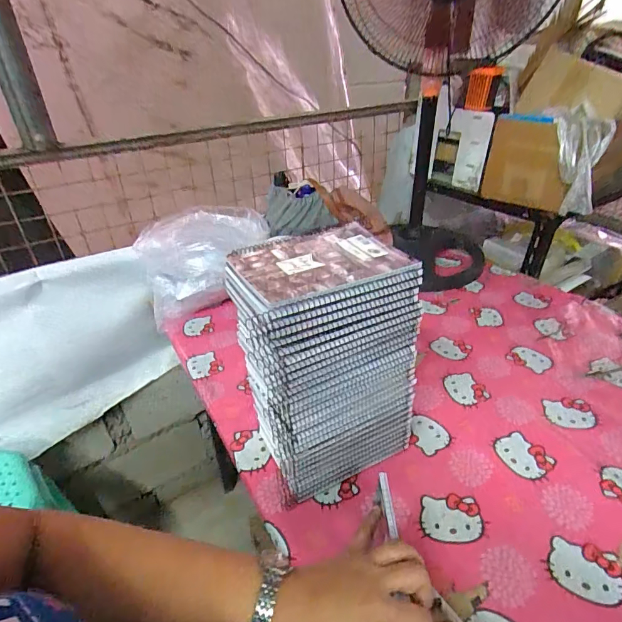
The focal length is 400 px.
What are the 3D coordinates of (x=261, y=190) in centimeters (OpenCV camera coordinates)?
(-13.3, -32.4, 108.6)

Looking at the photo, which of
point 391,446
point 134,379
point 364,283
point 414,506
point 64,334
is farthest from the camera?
point 134,379

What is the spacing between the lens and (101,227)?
0.931 metres

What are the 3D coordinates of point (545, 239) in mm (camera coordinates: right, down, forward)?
(608, -184, 1043)

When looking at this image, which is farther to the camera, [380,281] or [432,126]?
[432,126]

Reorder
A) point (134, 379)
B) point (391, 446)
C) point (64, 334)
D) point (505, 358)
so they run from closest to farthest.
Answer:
1. point (391, 446)
2. point (505, 358)
3. point (64, 334)
4. point (134, 379)

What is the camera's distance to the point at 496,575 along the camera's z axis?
48.9 cm

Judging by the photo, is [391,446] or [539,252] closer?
[391,446]

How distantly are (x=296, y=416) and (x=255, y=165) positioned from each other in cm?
75.9

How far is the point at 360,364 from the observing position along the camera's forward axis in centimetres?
50.2

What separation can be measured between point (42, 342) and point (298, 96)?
3.844 feet

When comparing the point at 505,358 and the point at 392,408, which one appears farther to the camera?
the point at 505,358

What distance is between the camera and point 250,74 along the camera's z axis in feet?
4.385

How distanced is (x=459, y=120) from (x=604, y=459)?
96.7 cm

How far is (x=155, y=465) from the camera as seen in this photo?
121.5 centimetres

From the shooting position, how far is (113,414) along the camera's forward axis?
1.060m

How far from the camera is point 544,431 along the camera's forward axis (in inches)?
26.16

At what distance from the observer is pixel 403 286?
47.9cm

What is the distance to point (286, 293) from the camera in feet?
1.389

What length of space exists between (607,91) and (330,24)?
113.0 centimetres

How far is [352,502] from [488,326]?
1.789 feet

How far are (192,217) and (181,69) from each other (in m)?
0.740

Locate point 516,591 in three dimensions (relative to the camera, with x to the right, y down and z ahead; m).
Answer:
(0.242, 0.330, 0.474)
